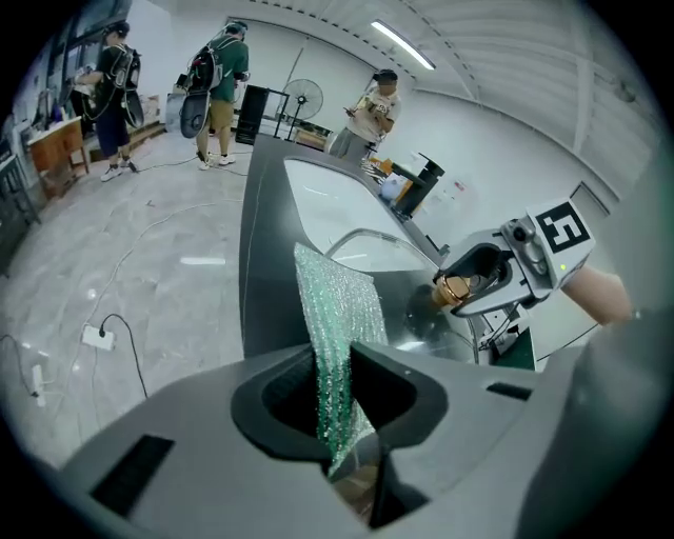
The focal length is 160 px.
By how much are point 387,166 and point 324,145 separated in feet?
5.089

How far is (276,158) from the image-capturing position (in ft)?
1.211

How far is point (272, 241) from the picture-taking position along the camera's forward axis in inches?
7.42

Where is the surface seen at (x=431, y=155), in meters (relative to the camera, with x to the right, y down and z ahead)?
(1.954, -2.217, 2.504)

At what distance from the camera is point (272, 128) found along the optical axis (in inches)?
100.52

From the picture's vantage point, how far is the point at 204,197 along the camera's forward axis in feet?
3.867

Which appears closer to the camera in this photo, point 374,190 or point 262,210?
point 262,210

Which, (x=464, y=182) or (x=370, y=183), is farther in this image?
(x=464, y=182)

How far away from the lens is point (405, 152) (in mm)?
2984

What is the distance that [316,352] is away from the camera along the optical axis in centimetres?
8.6

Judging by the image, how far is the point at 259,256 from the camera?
0.166 m

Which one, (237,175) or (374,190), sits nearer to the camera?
(374,190)

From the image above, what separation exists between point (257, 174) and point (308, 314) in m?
0.314

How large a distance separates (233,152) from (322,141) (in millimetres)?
1977

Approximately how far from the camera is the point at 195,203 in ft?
3.574

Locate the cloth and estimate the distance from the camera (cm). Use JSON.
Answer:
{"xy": [339, 321], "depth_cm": 10.3}

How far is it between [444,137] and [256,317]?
3961 millimetres

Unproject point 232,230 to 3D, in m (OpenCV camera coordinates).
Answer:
(-0.797, -0.280, 1.109)
